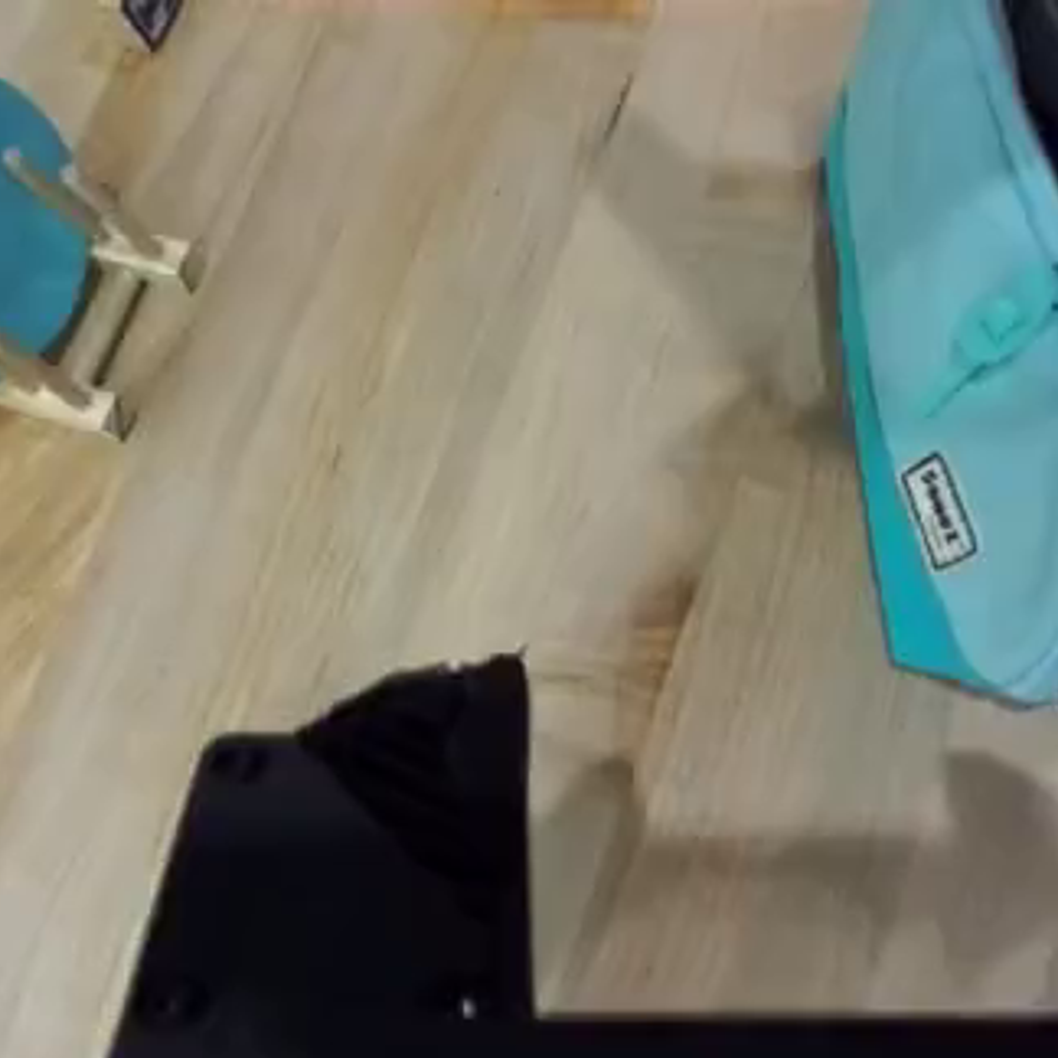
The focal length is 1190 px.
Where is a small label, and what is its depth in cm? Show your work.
Pixel: (929, 484)
Edges: (921, 461), (957, 563)
Apparent size = sqrt((957 - 921)^2 + (563 - 461)^2) = 108 px
Actual size: about 3.2 cm
Depth = focal length * actual size / apparent size = 1190 * 3.2 / 108 = 35.3 cm
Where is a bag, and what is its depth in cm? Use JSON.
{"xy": [994, 151], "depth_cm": 32.4}
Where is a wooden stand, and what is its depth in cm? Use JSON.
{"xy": [44, 390], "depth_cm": 45.1}
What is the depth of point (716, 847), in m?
0.385
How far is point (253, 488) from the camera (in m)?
0.454
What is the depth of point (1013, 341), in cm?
31.6
